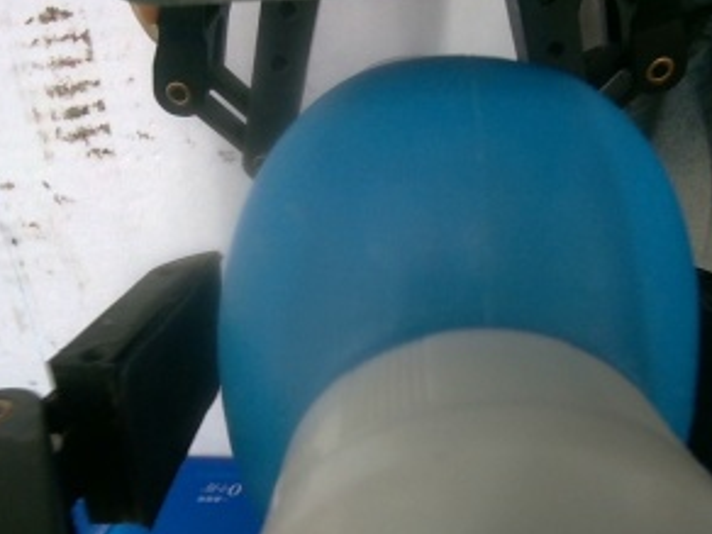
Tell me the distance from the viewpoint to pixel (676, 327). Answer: 7.1 centimeters
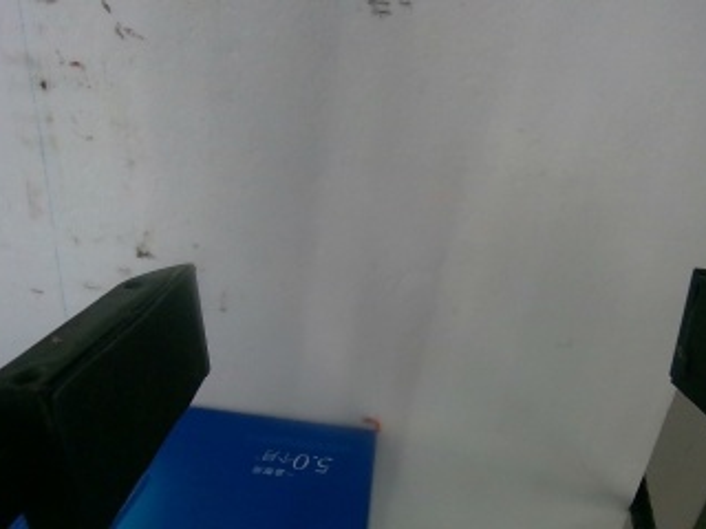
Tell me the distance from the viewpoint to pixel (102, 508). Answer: 6.7 centimeters
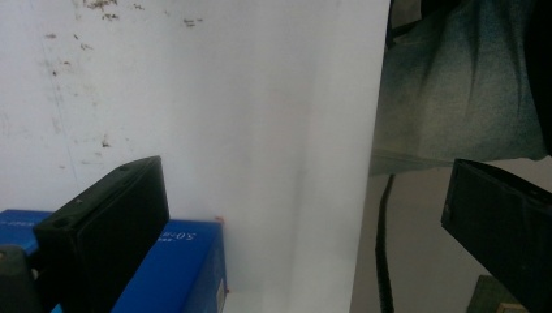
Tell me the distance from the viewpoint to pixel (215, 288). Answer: 27.4 centimeters
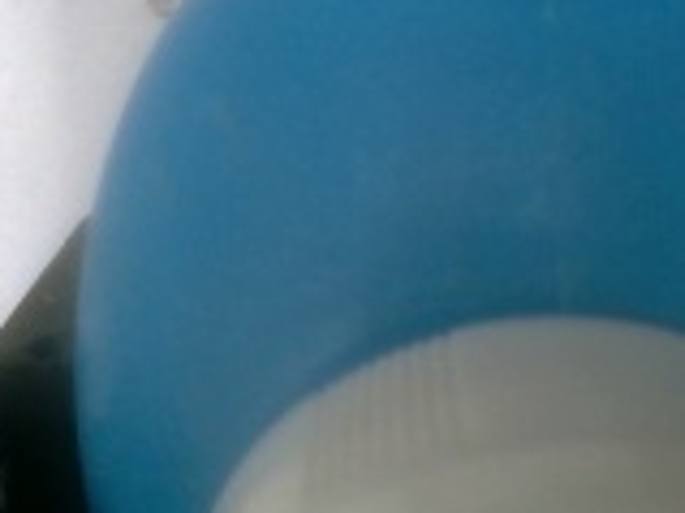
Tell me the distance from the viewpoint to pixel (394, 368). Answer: 7.1 centimeters
